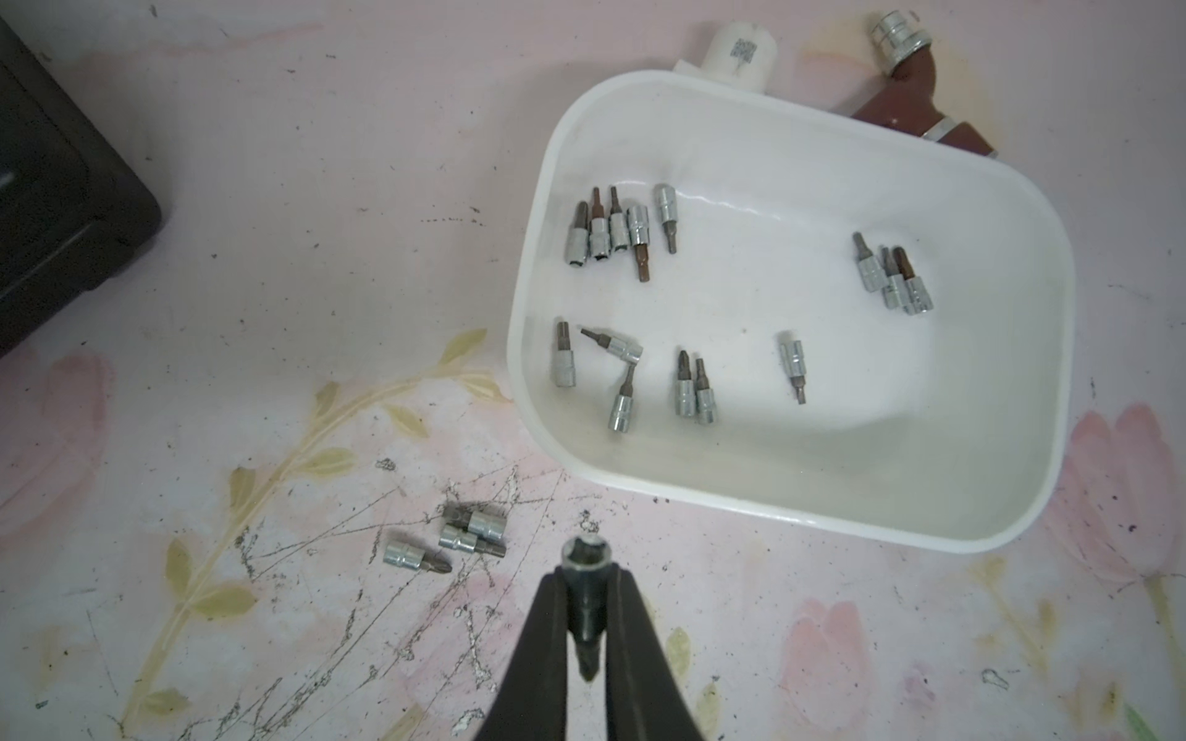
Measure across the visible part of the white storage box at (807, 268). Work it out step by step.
Physical span ≈ 16.4 cm
Edges: (760, 514), (837, 116)
Span in the image = √((837 − 760)² + (514 − 116)²) = 405 px
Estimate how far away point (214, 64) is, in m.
0.226
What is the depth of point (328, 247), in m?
0.224
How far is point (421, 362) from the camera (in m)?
0.224
